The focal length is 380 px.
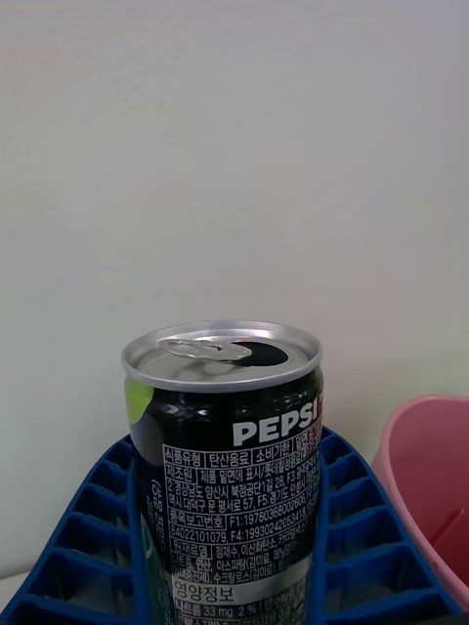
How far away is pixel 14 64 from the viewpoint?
7.69 inches

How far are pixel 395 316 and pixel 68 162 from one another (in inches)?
10.81

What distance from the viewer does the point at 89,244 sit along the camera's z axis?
0.774 feet

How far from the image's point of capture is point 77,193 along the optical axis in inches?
8.83

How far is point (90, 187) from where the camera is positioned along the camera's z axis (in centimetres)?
22.5

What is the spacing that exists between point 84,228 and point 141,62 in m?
0.098

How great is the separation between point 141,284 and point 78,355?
0.065 metres

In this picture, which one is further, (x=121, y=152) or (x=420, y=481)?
(x=420, y=481)

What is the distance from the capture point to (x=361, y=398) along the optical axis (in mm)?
355

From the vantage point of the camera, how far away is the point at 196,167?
23.8cm

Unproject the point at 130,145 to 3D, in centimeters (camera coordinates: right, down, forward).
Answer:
(-6.0, -9.9, 22.3)

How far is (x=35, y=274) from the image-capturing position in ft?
0.765

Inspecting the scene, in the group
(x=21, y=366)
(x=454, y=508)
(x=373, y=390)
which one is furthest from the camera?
(x=373, y=390)

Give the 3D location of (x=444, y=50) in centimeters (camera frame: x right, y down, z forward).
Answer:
(14.2, -17.7, 25.5)

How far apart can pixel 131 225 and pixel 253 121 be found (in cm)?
10.0

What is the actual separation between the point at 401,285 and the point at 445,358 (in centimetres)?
10.9

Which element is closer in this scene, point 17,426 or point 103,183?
point 103,183

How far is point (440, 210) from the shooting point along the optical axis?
30.0 cm

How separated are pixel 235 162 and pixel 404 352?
0.230 meters

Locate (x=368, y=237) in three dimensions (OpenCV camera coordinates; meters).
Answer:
(0.102, -0.058, 0.289)

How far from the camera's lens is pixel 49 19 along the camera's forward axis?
19.3 centimetres

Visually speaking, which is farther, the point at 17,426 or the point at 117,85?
the point at 17,426

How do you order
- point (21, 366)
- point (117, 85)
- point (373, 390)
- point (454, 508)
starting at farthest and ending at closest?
1. point (373, 390)
2. point (454, 508)
3. point (21, 366)
4. point (117, 85)
